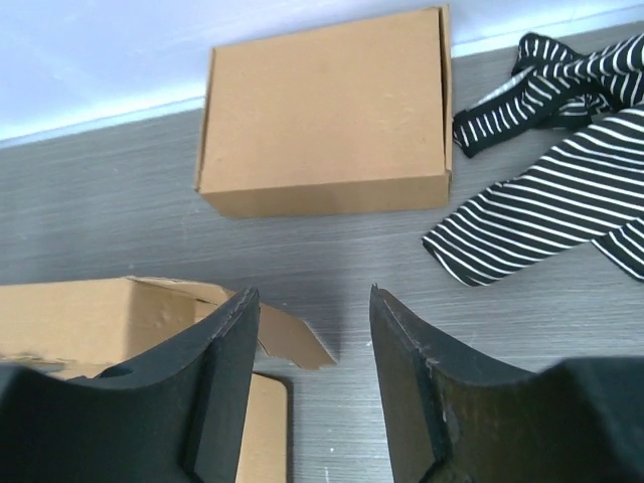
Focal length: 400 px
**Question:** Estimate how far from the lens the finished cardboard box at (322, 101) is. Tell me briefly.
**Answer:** About 40.5 cm from the camera.

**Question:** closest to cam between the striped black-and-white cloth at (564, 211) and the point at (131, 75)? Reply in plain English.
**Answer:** The striped black-and-white cloth at (564, 211), by the look of it.

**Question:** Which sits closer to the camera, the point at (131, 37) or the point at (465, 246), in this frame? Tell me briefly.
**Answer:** The point at (465, 246), I think.

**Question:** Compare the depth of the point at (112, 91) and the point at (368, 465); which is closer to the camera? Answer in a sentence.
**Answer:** The point at (368, 465) is closer.

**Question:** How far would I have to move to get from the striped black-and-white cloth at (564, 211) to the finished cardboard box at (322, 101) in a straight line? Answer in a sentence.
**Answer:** The distance is about 24.6 cm.

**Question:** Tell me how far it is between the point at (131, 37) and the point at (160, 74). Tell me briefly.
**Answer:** Estimated: 6.2 cm.

